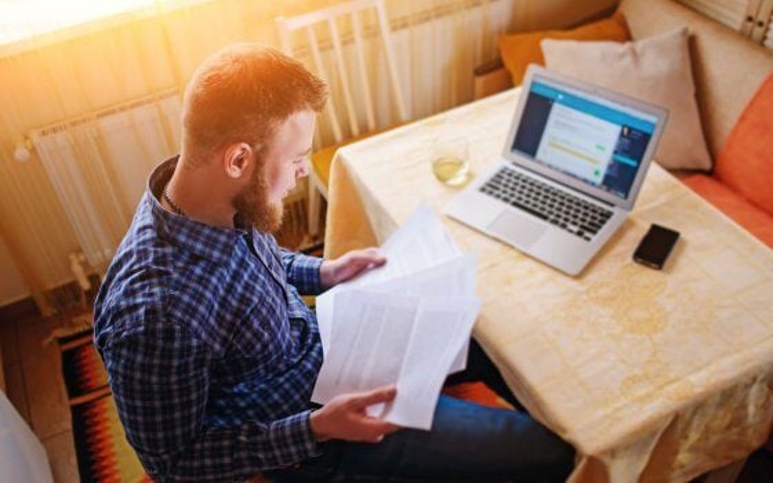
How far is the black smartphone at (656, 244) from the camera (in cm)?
137.0
